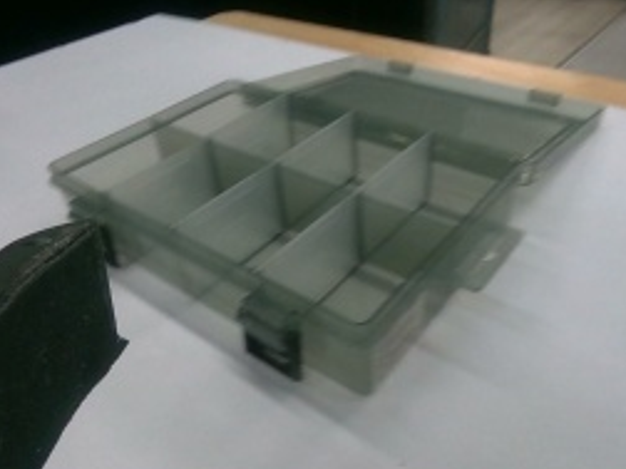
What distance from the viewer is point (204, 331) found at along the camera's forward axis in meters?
0.234

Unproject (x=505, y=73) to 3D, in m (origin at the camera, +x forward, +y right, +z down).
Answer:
(0.489, 0.176, -0.147)

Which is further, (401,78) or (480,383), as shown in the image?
(401,78)

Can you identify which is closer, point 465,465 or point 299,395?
point 465,465

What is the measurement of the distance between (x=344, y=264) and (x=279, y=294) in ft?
0.199

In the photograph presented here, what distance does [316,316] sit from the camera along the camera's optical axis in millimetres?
183

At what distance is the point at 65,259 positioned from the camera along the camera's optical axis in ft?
0.248

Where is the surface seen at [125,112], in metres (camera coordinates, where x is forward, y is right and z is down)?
(0.424, -0.144, -0.094)

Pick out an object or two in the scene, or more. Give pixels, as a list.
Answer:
- organiser box [321,212]

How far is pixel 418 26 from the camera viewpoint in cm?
153.8

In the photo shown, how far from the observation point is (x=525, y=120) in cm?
34.9

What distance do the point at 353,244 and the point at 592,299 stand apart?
0.351ft

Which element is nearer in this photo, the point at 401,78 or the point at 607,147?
the point at 607,147

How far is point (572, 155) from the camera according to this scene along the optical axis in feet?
1.062

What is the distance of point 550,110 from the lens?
1.170 ft

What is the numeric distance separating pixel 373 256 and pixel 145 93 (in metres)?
0.292

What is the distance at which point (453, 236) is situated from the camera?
0.205 meters

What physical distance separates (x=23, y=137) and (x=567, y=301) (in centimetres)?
37.7
